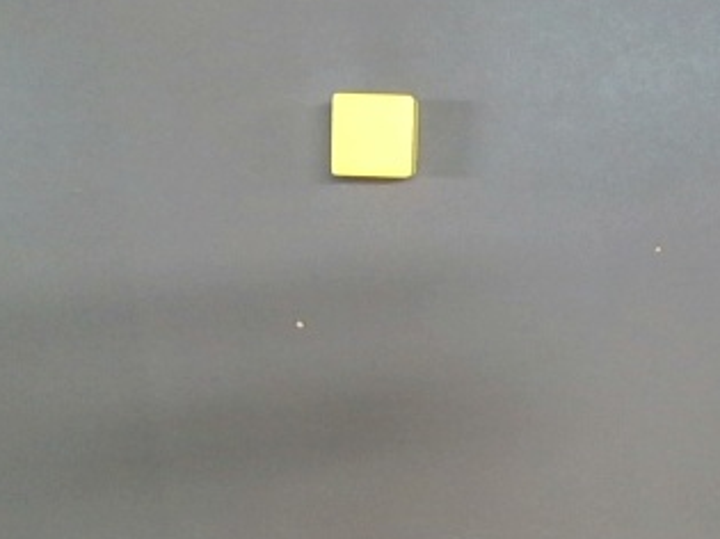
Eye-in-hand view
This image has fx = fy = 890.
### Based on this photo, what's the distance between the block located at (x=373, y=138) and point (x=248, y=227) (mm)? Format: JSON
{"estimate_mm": 113}

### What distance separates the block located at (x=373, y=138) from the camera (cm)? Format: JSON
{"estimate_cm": 55.0}

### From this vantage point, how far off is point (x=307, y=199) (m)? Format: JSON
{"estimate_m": 0.599}

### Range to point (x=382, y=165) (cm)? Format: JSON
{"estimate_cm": 55.2}

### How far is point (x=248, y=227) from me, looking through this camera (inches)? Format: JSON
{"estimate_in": 23.9}

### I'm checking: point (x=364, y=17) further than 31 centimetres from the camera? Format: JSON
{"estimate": true}

